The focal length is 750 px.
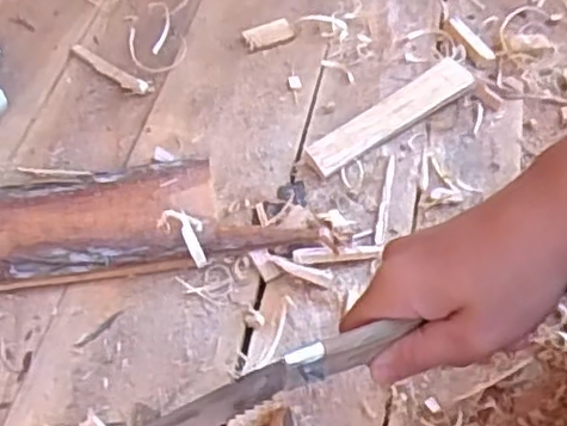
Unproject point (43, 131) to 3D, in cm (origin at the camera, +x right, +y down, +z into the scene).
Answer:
(-18.6, -6.3, 57.8)

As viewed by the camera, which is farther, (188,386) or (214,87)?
(214,87)

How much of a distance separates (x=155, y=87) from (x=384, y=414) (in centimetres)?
31.6

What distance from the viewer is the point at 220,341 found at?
1.552ft

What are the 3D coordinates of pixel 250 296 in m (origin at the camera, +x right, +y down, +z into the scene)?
(-0.022, 0.054, 0.493)

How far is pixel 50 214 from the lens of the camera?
1.653ft

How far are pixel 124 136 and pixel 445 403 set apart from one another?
0.308 metres

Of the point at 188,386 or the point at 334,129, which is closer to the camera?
the point at 188,386

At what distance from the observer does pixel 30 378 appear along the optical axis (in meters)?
0.459

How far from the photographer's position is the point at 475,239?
1.103ft

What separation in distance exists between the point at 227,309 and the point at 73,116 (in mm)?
221

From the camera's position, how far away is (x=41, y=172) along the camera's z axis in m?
0.550

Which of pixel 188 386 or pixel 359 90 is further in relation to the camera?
pixel 359 90

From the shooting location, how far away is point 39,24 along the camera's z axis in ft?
2.123

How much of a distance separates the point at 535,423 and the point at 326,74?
0.314 meters

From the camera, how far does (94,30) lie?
2.140ft

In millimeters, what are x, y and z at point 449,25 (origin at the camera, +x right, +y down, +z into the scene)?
(142, -162, 646)

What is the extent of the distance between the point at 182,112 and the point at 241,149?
64 mm

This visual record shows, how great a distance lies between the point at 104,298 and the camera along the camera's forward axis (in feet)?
1.613

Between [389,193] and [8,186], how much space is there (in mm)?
272

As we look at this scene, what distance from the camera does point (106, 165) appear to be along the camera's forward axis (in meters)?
0.561
